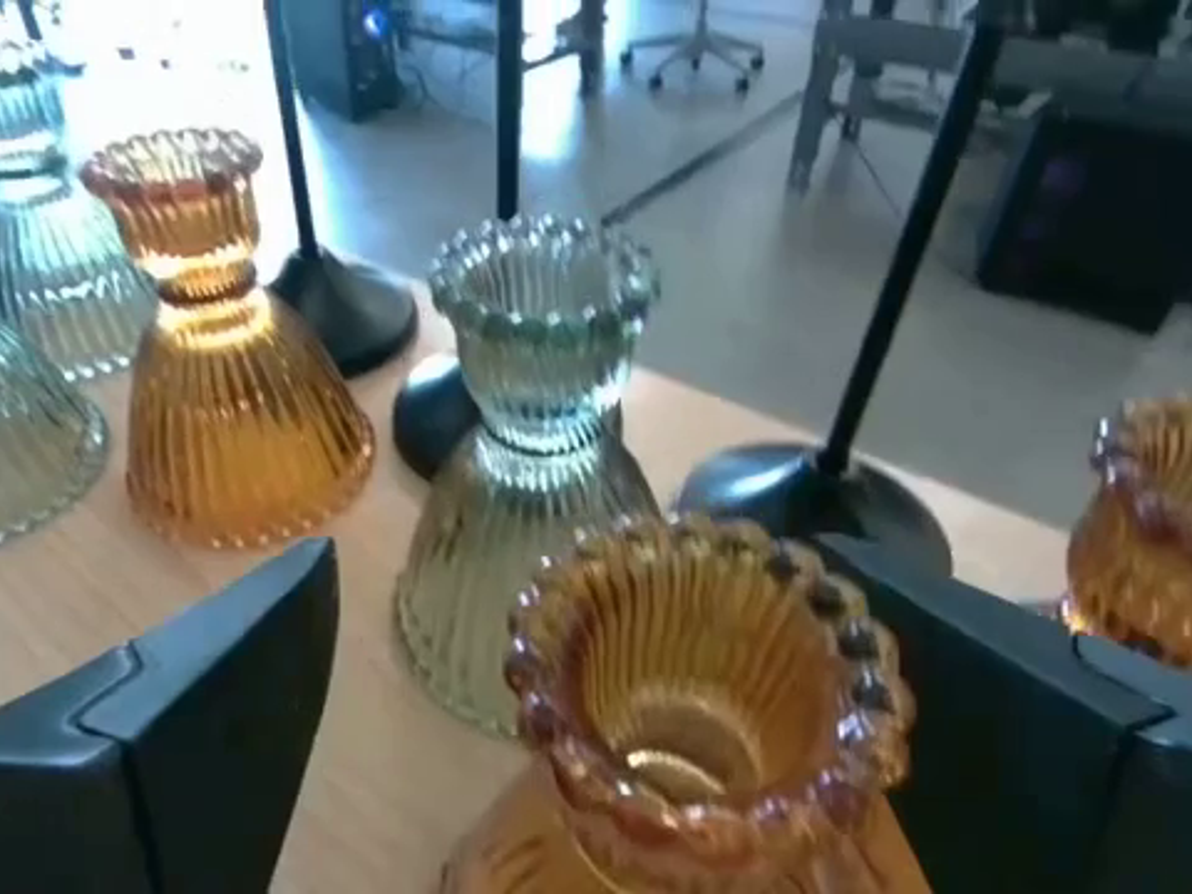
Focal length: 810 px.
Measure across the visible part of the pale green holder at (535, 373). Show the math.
Physical span ≈ 4.4 cm
Edge pixels: (446, 466), (646, 486)
Span in the image = √((646 - 446)² + (486 - 466)²) = 201 px
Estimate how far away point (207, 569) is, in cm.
20.2
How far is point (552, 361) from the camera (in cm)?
13.1
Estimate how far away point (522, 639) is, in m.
0.083
